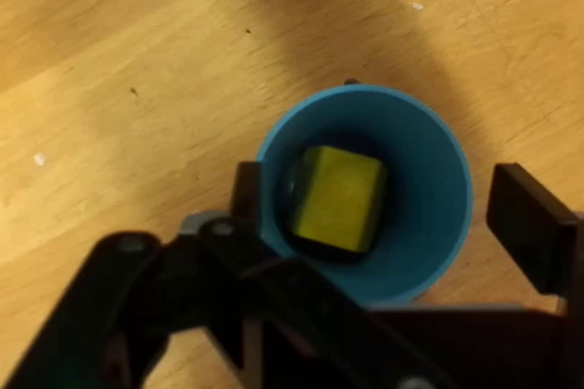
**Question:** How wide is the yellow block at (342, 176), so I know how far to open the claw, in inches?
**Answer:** 1.5 inches.

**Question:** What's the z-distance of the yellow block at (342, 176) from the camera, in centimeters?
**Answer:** 23.7 centimeters.

